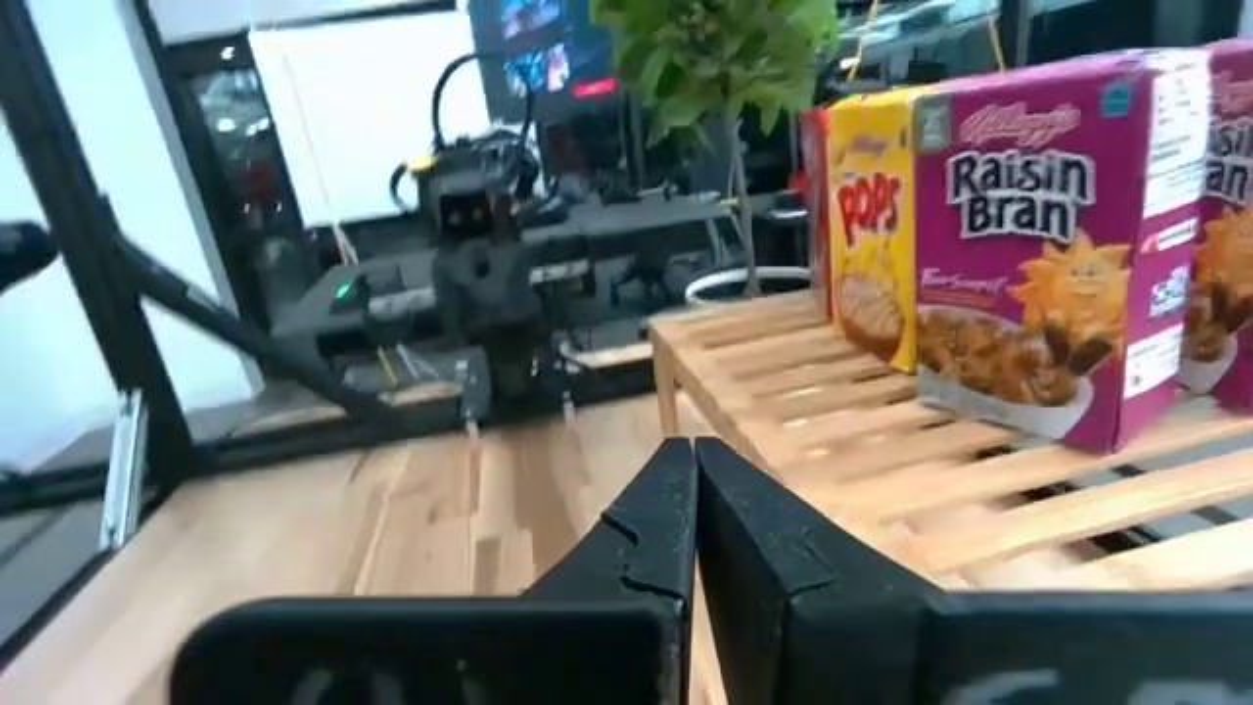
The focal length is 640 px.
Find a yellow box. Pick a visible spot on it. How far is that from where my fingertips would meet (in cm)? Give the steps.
Where the fingertips would meet: at (698, 461), depth ~ 10.9 cm
Yellow box: at (872, 118), depth ~ 28.3 cm
Ahead = object depth - fingertip depth = 28.3 - 10.9 = 17.4 cm
Right of the fingertips ~ 9.5 cm
Down from the fingertips ~ -12.4 cm
Straight-line distance = sqrt(ahead**2 + right**2 + down**2) = sqrt(17.4**2 + 9.5**2 + (-12.4)**2) = 23.4 cm
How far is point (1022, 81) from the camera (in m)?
0.20
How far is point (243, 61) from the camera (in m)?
2.86
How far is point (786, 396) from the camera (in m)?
0.29
